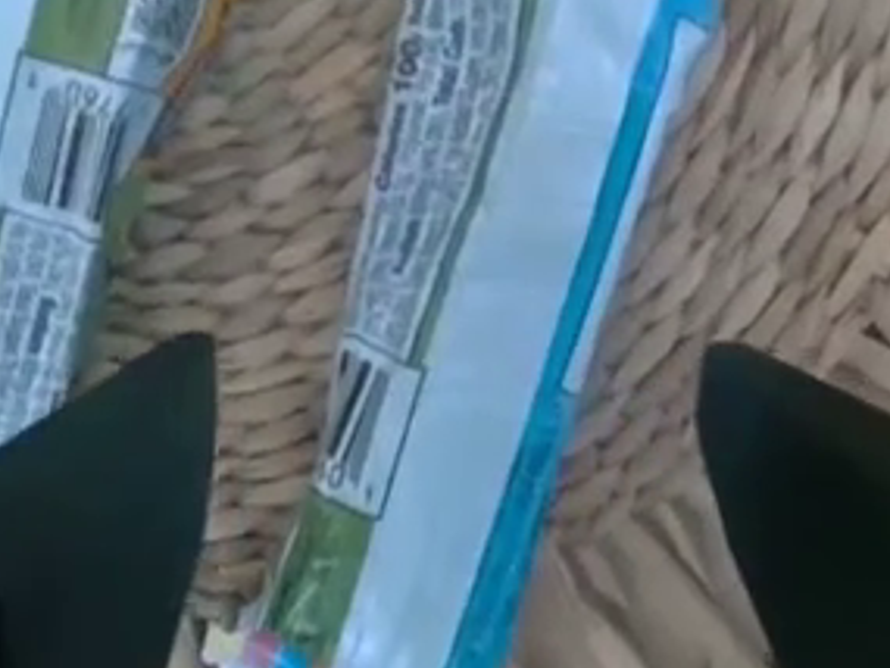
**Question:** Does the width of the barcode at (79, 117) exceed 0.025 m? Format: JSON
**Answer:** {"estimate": false}

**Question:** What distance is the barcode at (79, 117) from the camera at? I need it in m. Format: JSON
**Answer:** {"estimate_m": 0.123}

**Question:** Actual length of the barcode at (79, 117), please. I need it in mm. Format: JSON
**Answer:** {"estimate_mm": 16}

